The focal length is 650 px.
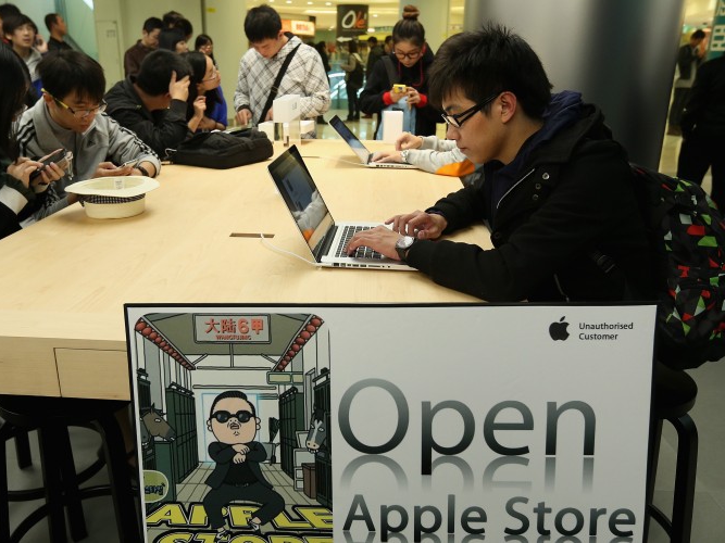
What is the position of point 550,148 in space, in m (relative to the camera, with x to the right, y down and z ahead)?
(0.36, -0.24, 1.27)

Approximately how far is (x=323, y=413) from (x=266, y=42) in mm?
3252

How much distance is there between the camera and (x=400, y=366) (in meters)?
0.82

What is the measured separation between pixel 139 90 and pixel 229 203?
48.4 inches

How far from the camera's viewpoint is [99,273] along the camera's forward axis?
1417 mm

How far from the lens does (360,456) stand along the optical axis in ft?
2.74

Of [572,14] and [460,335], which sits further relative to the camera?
[572,14]

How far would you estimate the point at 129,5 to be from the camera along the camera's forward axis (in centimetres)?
930

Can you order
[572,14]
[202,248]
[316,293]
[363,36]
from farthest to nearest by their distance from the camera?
[363,36]
[572,14]
[202,248]
[316,293]

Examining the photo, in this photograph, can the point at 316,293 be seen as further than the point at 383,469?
Yes

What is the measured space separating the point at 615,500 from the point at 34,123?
6.93 feet

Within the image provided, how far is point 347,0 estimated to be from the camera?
11.6m

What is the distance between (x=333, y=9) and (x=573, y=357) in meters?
11.9

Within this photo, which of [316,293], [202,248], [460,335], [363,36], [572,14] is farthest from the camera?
[363,36]

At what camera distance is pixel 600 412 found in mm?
827

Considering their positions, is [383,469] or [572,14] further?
[572,14]

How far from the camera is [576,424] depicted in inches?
32.7

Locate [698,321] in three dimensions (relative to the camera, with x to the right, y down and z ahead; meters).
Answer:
(0.63, 0.10, 1.24)

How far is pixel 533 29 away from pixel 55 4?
768 cm

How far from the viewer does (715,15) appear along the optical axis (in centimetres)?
628

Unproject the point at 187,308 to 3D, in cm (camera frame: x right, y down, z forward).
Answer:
(-21, 5, 79)

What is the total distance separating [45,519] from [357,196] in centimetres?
139

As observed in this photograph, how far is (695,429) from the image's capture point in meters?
1.33
